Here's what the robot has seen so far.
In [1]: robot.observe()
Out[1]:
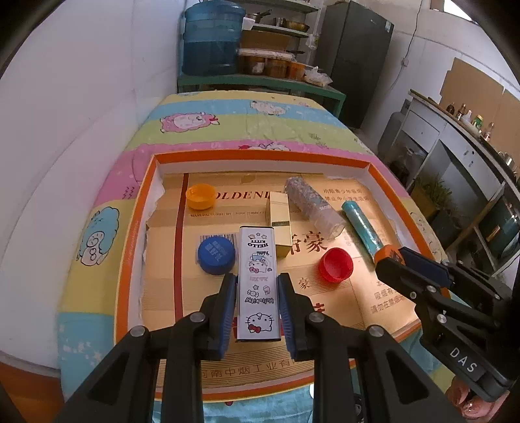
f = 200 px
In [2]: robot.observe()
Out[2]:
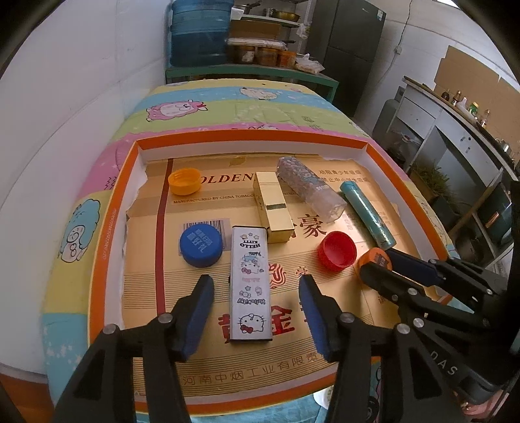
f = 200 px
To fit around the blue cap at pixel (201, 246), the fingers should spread 3 centimeters.
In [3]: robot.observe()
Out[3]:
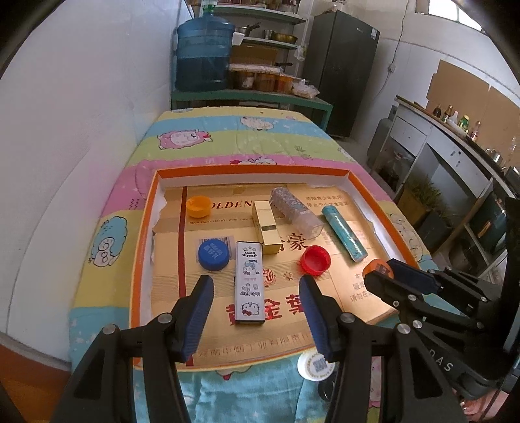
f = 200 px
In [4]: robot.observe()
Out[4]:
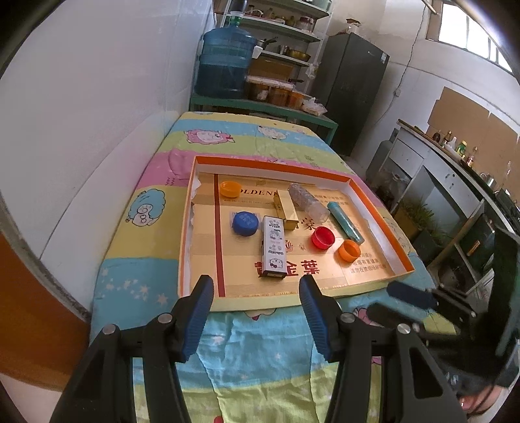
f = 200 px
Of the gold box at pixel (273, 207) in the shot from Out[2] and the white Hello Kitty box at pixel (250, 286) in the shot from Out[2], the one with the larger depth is the gold box.
